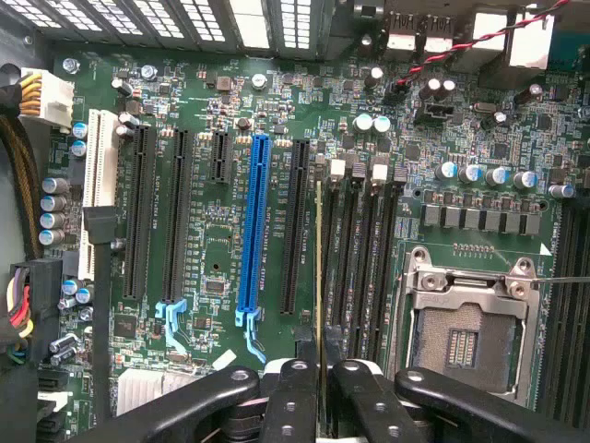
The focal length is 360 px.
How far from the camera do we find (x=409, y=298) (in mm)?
192

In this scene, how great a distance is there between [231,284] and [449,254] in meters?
0.117

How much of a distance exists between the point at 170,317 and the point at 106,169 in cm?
8.1

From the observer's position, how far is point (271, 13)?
148 mm

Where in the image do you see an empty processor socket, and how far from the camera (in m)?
(461, 323), 0.191 m

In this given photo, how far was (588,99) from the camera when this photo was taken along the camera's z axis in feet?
0.616

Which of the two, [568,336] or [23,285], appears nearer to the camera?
[23,285]

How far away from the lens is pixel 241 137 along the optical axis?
0.629 ft

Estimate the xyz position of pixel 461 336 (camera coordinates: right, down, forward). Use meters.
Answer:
(0.089, 0.059, 0.191)

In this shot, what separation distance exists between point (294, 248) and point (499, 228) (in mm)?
108

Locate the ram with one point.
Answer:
(320, 268)

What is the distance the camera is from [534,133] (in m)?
0.189

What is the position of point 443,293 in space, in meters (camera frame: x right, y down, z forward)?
(0.078, 0.035, 0.187)

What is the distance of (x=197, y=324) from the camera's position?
0.195 meters

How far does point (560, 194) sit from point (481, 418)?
15.2cm

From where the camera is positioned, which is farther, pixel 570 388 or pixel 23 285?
pixel 570 388

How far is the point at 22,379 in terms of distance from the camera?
16.7 cm

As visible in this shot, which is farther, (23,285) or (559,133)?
(559,133)

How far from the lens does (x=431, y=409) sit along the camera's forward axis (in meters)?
0.091
